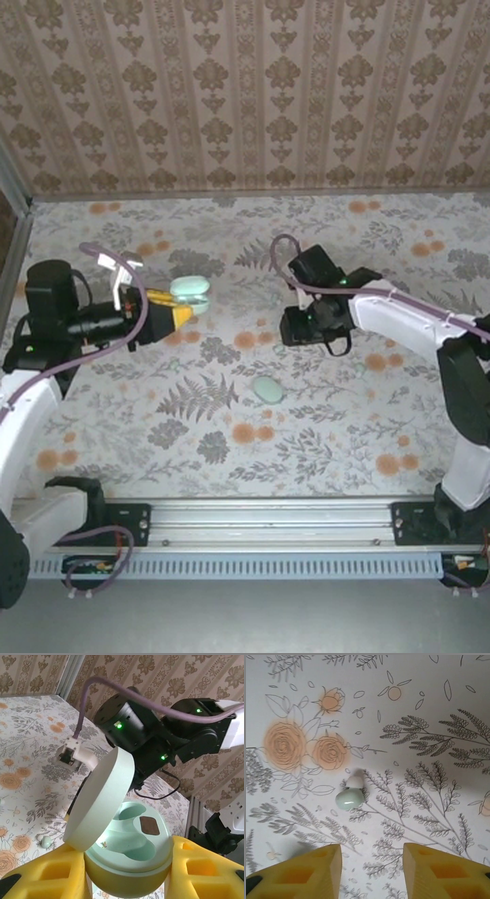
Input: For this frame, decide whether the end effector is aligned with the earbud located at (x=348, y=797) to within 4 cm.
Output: yes
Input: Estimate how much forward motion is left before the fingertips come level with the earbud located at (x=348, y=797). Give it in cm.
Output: about 6.0 cm
